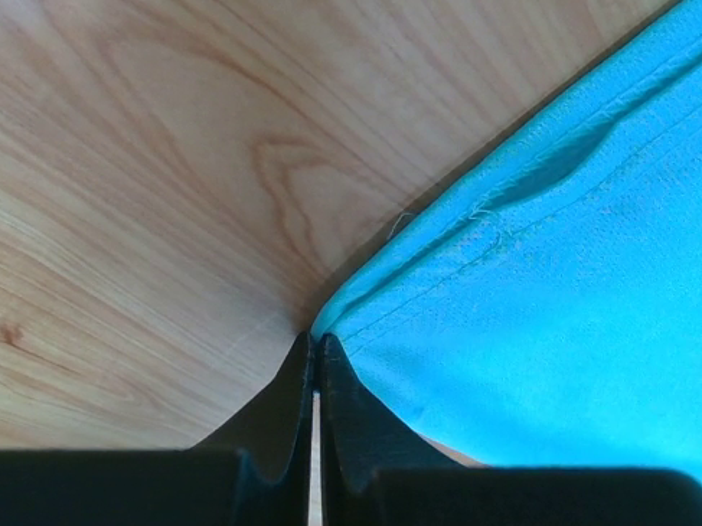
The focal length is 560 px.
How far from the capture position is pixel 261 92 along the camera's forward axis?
0.326ft

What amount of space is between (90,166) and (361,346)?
0.083m

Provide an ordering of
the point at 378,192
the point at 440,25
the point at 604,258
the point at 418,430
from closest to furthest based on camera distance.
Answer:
the point at 440,25, the point at 378,192, the point at 604,258, the point at 418,430

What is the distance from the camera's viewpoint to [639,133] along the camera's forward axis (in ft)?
0.387

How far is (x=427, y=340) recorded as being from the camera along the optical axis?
15.6 cm

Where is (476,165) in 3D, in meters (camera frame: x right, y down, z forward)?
(0.026, -0.021, 0.120)

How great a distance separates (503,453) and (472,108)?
0.487 feet

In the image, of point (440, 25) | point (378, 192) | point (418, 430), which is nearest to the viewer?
point (440, 25)

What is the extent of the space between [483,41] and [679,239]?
0.262 feet

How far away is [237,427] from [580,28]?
9.1 centimetres

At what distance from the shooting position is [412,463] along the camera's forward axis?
0.075m

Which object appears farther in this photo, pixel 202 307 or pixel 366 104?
pixel 202 307

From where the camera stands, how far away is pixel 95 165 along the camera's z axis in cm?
10.3

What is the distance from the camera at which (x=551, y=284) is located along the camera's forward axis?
0.482 feet

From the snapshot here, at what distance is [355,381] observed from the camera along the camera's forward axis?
0.109 metres

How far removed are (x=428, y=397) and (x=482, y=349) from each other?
0.085ft

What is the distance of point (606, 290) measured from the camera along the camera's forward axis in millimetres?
152

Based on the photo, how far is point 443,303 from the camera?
5.71 inches

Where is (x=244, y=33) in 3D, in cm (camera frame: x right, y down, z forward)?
(-1.8, -3.8, 9.2)

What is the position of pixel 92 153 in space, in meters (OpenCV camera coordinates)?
(-0.047, -0.020, 0.101)

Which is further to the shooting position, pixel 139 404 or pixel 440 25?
pixel 139 404

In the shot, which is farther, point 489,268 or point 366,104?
point 489,268
